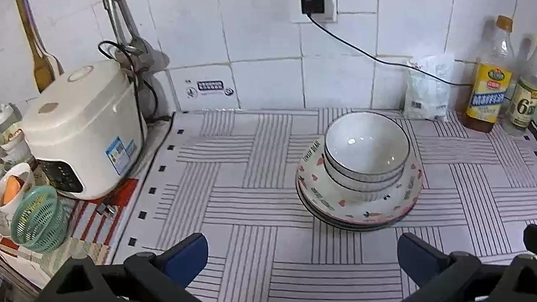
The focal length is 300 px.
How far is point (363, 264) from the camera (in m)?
0.400
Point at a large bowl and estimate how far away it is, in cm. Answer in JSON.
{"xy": [366, 147], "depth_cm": 43.0}
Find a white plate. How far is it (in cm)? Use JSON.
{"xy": [337, 201], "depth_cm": 45.0}
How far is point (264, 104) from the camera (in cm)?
65.6
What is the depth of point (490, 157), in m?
0.519
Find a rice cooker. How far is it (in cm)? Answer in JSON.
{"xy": [82, 130], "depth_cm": 40.4}
